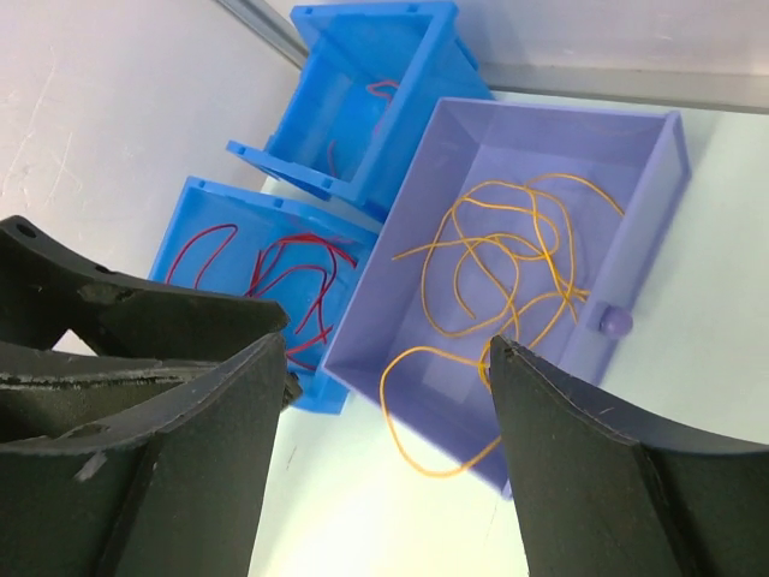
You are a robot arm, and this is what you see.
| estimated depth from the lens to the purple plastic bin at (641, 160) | 30.4 centimeters. |
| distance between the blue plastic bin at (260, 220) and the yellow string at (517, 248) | 29.9 centimeters. |
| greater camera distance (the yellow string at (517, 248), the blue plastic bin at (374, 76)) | The blue plastic bin. |
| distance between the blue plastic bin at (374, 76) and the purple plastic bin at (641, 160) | 28.9 centimeters. |
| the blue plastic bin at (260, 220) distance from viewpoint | 52.7 centimeters. |
